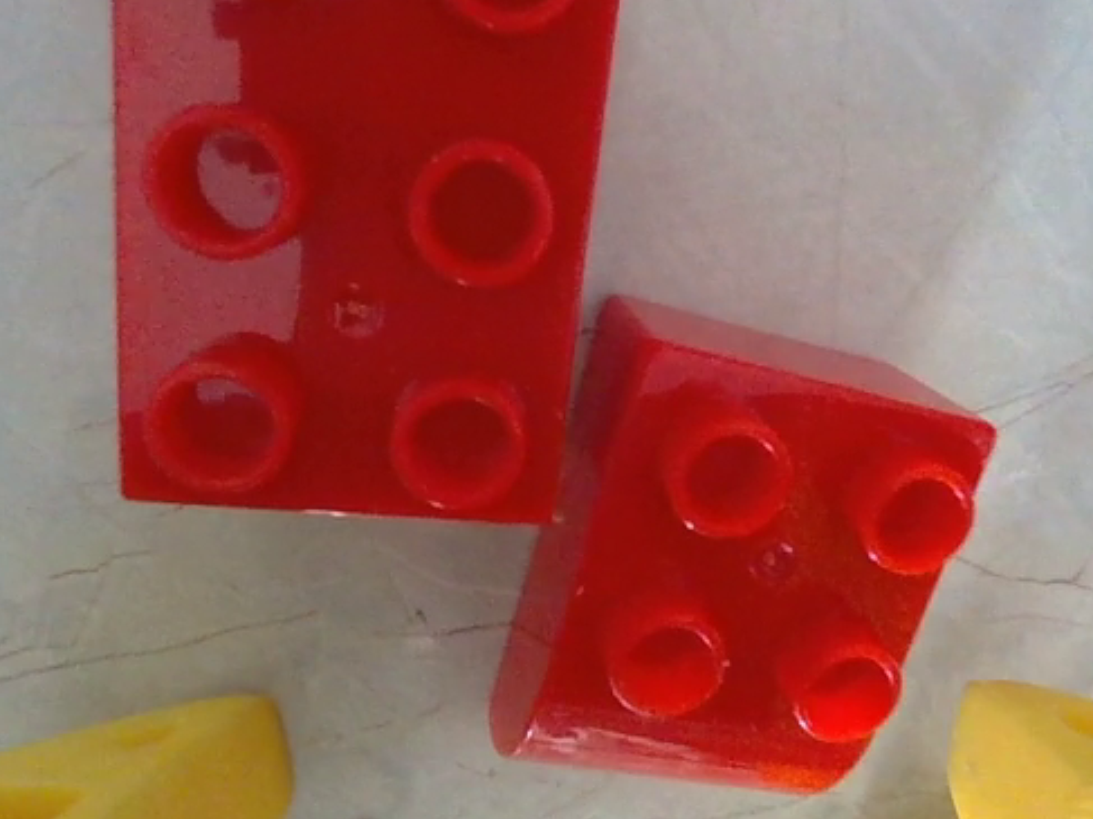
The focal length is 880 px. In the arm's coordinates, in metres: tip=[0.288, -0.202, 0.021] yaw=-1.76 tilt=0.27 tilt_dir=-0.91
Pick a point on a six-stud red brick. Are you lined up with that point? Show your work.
Six-stud red brick: pixel (351, 191)
Going straight down, the gripper lands at: (606, 705)
Gap right in the picture ≈ -0.021 m
Gap up in the picture ≈ 0.056 m
Picture right, in the arm's axes = (cos(yaw), sin(yaw)) = (cos(-1.76), sin(-1.76)) = (-0.188, -0.982)
Picture up, in the arm's axes = (-sin(yaw), cos(yaw)) = (0.982, -0.188)
Move = gap right × picture right + gap up × picture up = -0.021 × (-0.188, -0.982) + 0.056 × (0.982, -0.188) = (0.059, 0.010) m
New position = tip + move = (0.288, -0.202) + (0.059, 0.010) = (0.347, -0.192) m
Length of the move = √(0.059² + 0.010²) = 0.060 m
Lined up (within 0.02 m)? 0.060 ≥ 0.02, so no
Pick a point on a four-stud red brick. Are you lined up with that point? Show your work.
Four-stud red brick: pixel (744, 550)
Going straight down, the gripper lands at: (606, 705)
Gap right in the picture ≈ 0.007 m
Gap up in the picture ≈ 0.028 m
Picture right, in the arm's axes = (cos(yaw), sin(yaw)) = (cos(-1.76), sin(-1.76)) = (-0.188, -0.982)
Picture up, in the arm's axes = (-sin(yaw), cos(yaw)) = (0.982, -0.188)
Move = gap right × picture right + gap up × picture up = 0.007 × (-0.188, -0.982) + 0.028 × (0.982, -0.188) = (0.026, -0.012) m
New position = tip + move = (0.288, -0.202) + (0.026, -0.012) = (0.314, -0.214) m
Length of the move = √(0.026² + (-0.012)²) = 0.029 m
Lined up (within 0.02 m)? 0.029 ≥ 0.02, so no
